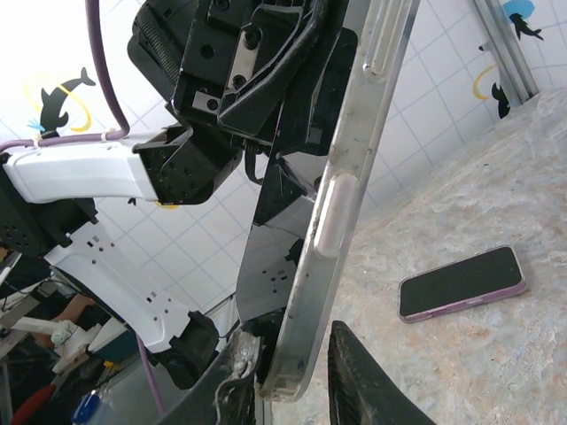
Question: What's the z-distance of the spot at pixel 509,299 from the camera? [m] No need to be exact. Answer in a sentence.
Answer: Looking through the camera, the spot at pixel 509,299 is about 0.37 metres away.

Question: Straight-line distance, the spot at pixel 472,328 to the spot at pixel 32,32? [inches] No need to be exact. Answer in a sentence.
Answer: In the real scene, the spot at pixel 472,328 and the spot at pixel 32,32 are separated by 34 inches, point to point.

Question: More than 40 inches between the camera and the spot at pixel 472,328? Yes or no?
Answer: No.

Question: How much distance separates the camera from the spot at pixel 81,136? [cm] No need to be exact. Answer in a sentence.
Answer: From the lens, the spot at pixel 81,136 is about 33 centimetres away.

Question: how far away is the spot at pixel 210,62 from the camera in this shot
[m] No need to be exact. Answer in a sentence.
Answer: From the lens, the spot at pixel 210,62 is about 0.17 metres away.

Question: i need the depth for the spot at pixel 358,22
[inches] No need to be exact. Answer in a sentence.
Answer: Seen from the camera, the spot at pixel 358,22 lies at a depth of 4 inches.

